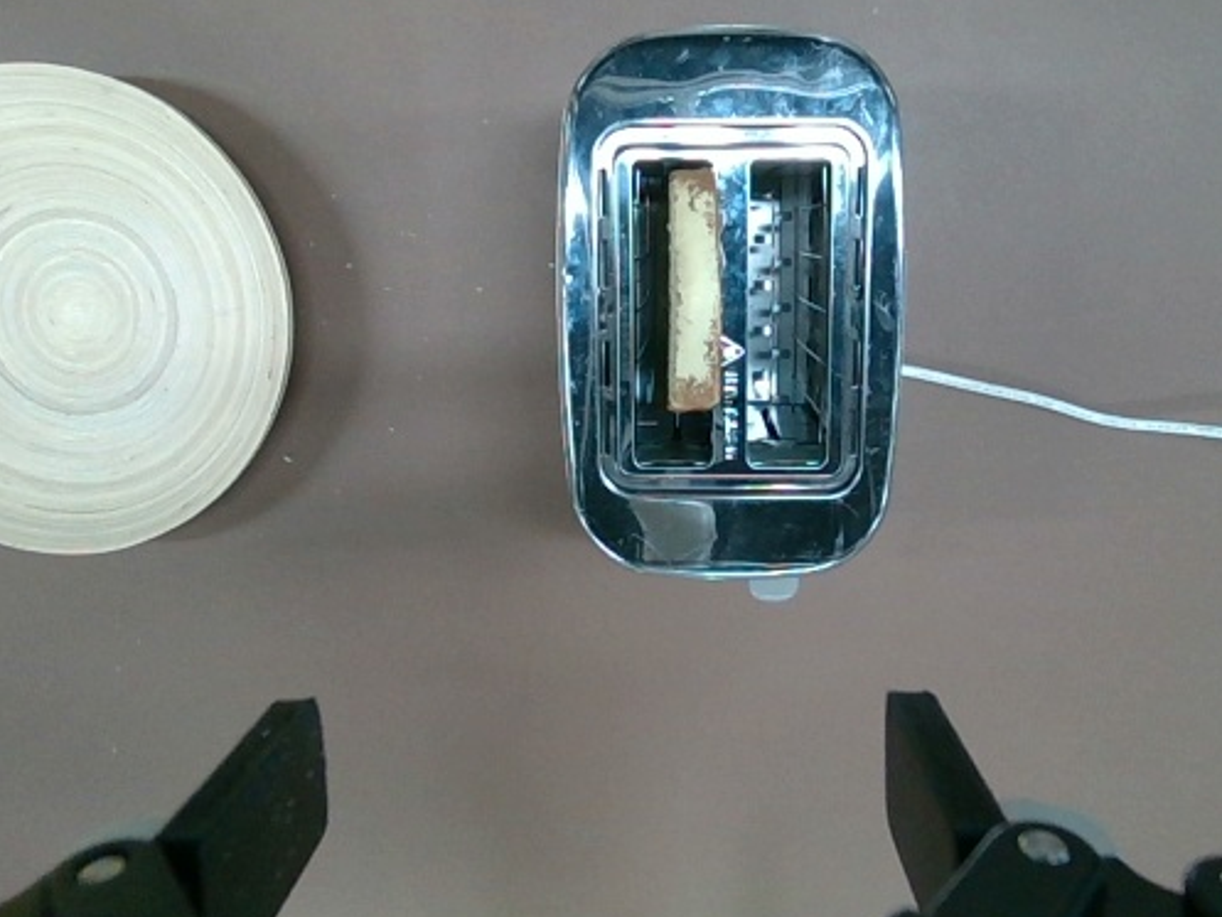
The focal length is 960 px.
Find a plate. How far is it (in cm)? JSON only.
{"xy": [87, 293], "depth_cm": 60.3}
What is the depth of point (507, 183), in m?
0.60
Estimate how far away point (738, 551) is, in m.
0.44
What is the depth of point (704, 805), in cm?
65.4
